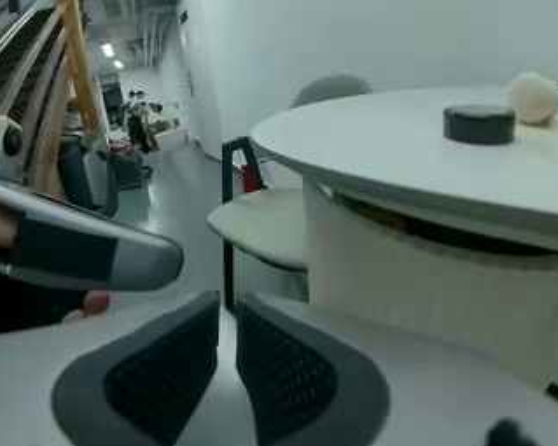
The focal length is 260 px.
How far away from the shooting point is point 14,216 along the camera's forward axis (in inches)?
2.59

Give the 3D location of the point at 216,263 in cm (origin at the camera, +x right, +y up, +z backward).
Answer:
(-32.0, -21.6, -136.6)

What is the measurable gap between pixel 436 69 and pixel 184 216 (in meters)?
1.73

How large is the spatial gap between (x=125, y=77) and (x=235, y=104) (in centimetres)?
290.0

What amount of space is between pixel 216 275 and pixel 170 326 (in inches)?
49.08

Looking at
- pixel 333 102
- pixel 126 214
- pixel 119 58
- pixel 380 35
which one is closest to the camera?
pixel 333 102

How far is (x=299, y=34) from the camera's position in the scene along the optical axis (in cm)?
98.5

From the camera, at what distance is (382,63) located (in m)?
0.72

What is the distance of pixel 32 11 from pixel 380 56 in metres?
1.69

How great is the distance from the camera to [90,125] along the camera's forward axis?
6.346 ft

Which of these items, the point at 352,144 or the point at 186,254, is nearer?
the point at 352,144

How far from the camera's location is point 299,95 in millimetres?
885

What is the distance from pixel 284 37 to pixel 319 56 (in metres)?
0.30

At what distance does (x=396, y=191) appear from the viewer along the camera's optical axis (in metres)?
0.12

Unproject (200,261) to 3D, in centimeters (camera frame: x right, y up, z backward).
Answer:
(-40.9, -21.3, -137.8)

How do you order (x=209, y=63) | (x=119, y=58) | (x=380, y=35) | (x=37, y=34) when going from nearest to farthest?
1. (x=380, y=35)
2. (x=37, y=34)
3. (x=209, y=63)
4. (x=119, y=58)

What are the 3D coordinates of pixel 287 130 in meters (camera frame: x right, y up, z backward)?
(0.011, 0.093, -0.259)

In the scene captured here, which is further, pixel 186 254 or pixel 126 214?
pixel 126 214

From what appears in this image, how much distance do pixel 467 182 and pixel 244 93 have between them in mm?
1882

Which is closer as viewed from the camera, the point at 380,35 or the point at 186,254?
the point at 380,35

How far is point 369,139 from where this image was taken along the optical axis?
0.20 meters

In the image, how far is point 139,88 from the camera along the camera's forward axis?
353.2 centimetres

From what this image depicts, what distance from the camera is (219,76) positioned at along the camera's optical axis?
2.04m
